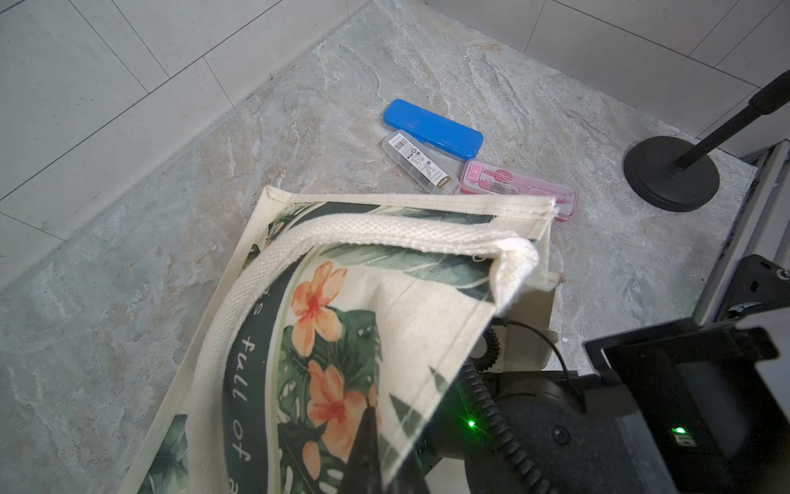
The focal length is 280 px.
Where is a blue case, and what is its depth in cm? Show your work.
Pixel: (456, 139)
Edges: (386, 111), (479, 149)
Span in pixels = √((479 - 386)² + (149 - 111)²) = 100 px
Physical span ≈ 15.8 cm
Depth = focal length · physical span / span in pixels = 280 · 15.8 / 100 = 44.2 cm
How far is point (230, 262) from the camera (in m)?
0.373
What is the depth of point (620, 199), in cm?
39.3
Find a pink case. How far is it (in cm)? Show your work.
Pixel: (484, 179)
Edges: (462, 173), (576, 207)
Span in pixels = √((576 - 462)² + (207 - 173)²) = 119 px
Physical span ≈ 15.9 cm
Depth = focal length · physical span / span in pixels = 280 · 15.9 / 119 = 37.4 cm
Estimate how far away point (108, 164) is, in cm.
40.7
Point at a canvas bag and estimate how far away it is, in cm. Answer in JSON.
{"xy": [352, 318], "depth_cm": 11.1}
